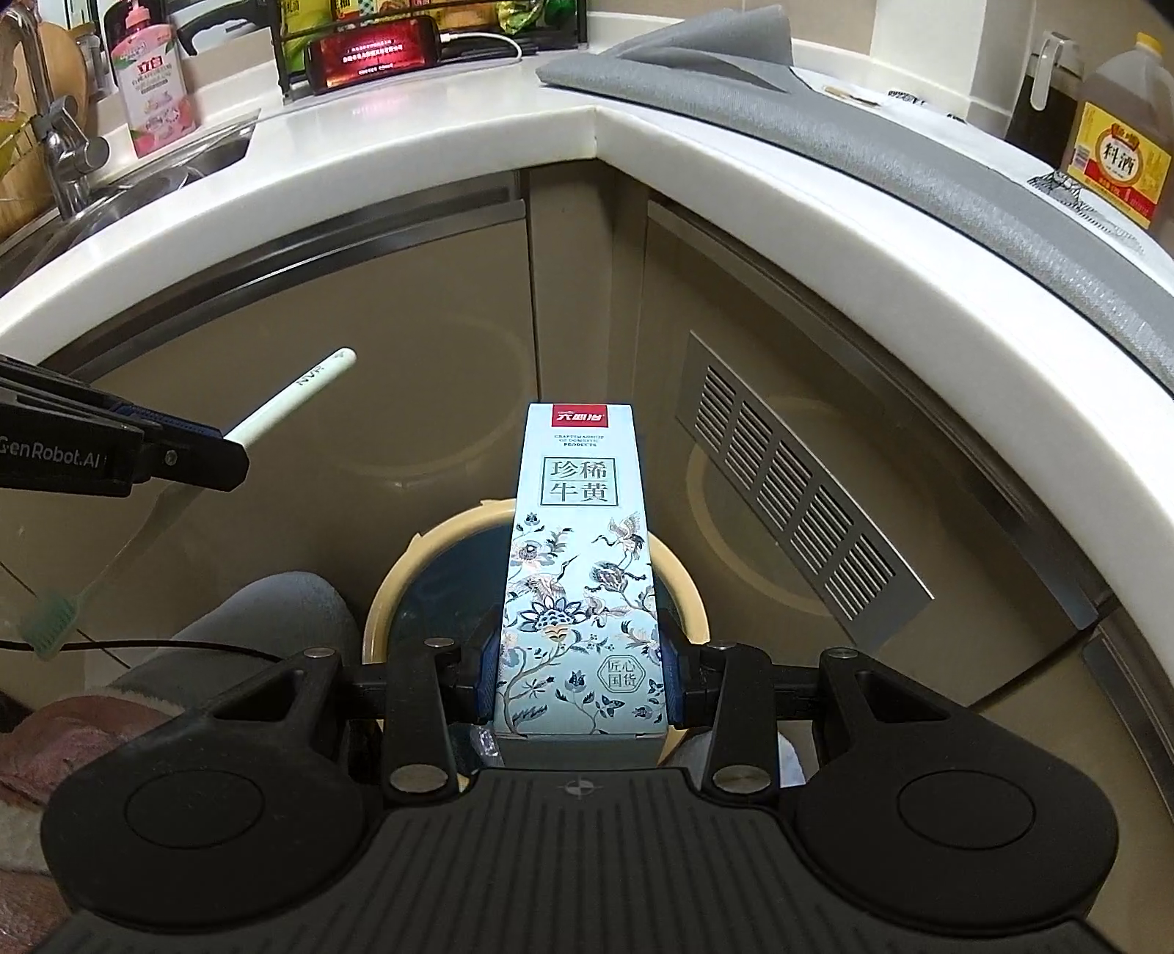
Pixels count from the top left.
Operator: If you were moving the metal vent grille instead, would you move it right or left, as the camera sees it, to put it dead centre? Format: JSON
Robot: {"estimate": "left"}
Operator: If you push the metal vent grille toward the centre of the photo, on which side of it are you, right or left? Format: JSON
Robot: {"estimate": "right"}
